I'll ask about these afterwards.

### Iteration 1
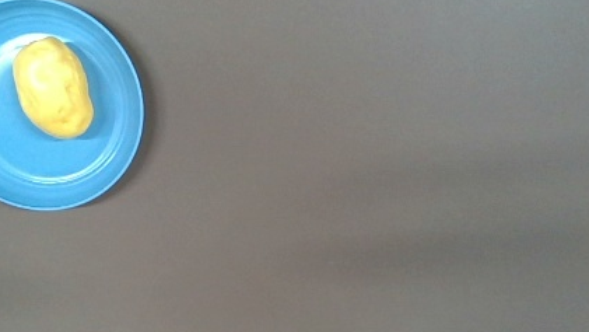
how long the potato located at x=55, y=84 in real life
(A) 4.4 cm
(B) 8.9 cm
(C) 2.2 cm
(B) 8.9 cm

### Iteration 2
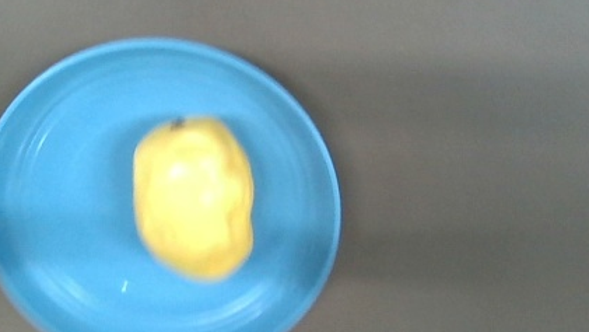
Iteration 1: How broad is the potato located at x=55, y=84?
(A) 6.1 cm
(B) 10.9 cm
(A) 6.1 cm
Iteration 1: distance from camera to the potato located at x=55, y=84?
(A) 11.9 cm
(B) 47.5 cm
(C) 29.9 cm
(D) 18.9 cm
(B) 47.5 cm
